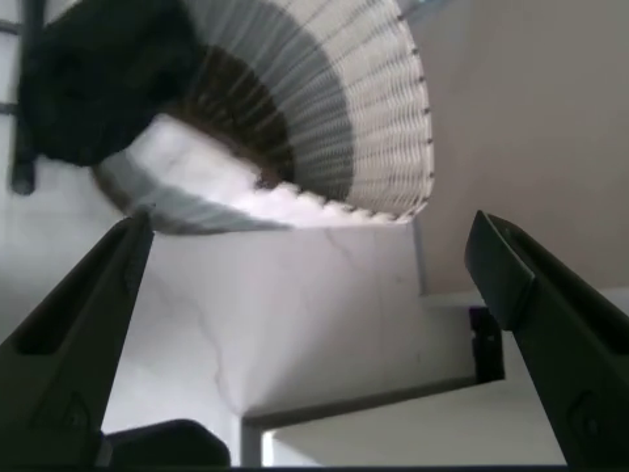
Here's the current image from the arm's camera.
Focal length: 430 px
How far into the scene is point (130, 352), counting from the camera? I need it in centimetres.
72.1
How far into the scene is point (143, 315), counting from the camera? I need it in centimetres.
74.2
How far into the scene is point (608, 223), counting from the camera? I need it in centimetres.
88.4
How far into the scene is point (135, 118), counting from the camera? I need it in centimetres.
35.2
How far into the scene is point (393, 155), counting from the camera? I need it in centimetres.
61.3
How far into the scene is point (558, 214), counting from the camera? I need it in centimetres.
94.6
